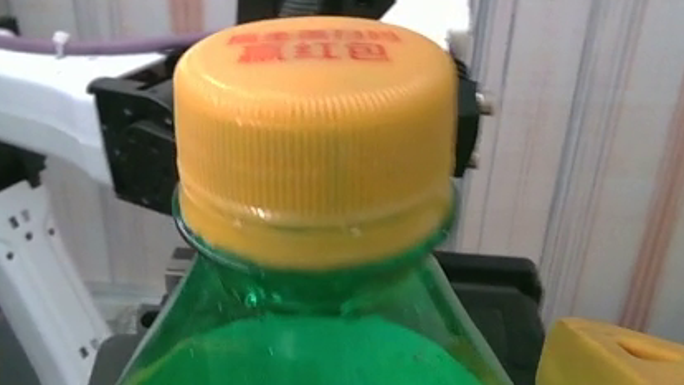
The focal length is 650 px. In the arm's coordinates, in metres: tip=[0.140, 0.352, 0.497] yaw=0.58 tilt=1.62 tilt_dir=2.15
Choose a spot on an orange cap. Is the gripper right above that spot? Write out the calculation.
Orange cap: pixel (314, 126)
Where the gripper would land: (265, 348)
Gap right in the image ≈ 0.004 m
Gap up in the image ≈ -0.019 m (as if seen from straight overhead; perspective puts the point's pixel above the landing spot)
Image right, in the arm's axes = (cos(yaw), sin(yaw)) = (cos(0.58), sin(0.58)) = (0.836, 0.548)
Image up, in the arm's axes = (-sin(yaw), cos(yaw)) = (-0.548, 0.836)
Move = gap right × image right + gap up × image up = 0.004 × (0.836, 0.548) + (-0.019) × (-0.548, 0.836) = (0.014, -0.014) m
Goal = tip + move = (0.140, 0.352) + (0.014, -0.014) = (0.154, 0.338) m
Distance to move = √(0.014² + (-0.014)²) = 0.01980 m
Lined up (within 0.02 m)? 0.01980 < 0.02, so yes
